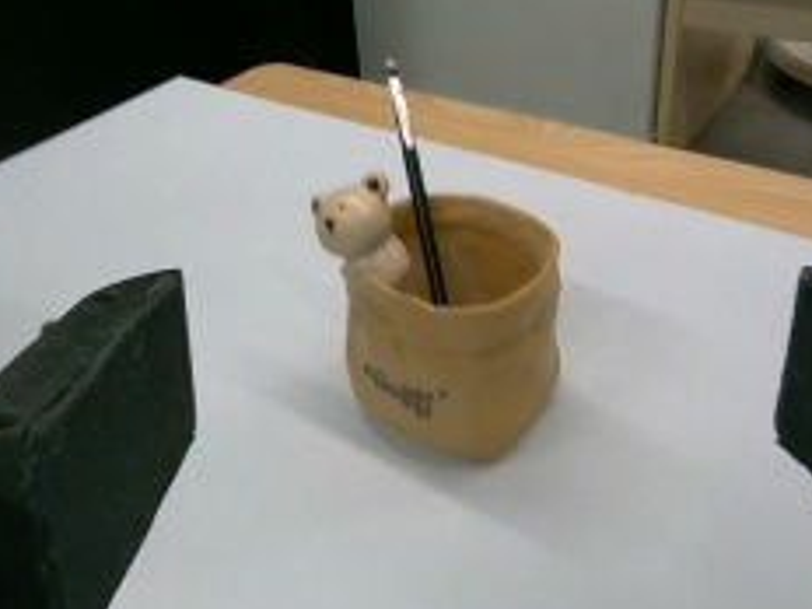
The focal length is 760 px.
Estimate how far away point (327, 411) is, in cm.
31.6
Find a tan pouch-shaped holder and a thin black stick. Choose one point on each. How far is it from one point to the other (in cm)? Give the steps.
Tan pouch-shaped holder: at (453, 365), depth ≈ 25.8 cm
Thin black stick: at (428, 229), depth ≈ 28.5 cm
Gap across the image ≈ 4.8 cm
Depth gap = 28.5 - 25.8 = 2.7 cm
Total distance = sqrt(gap across the image^2 + depth gap^2) = sqrt(4.8^2 + 2.7^2) = 5.5 cm
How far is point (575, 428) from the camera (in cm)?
29.7
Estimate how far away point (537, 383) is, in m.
0.279
